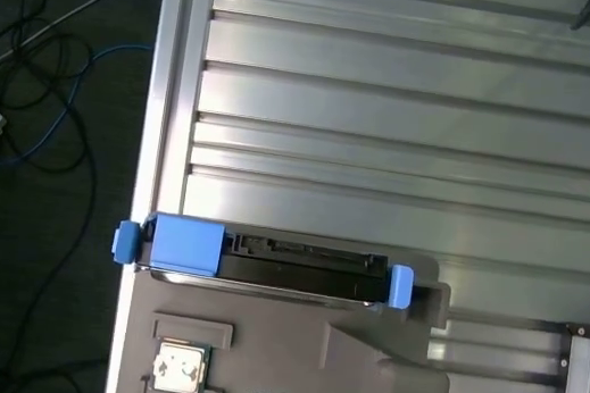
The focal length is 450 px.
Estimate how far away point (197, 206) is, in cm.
32.9
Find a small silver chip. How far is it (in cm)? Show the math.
Pixel: (180, 364)
Opposite edges: (153, 362), (205, 372)
Size in the image = sqrt((205 - 153)**2 + (372 - 362)**2) = 53 px
True size ~ 3.5 cm
Depth = focal length * true size / size in the image = 450 * 3.5 / 53 = 29.7 cm
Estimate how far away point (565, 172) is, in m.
0.335
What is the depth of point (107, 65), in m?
1.136
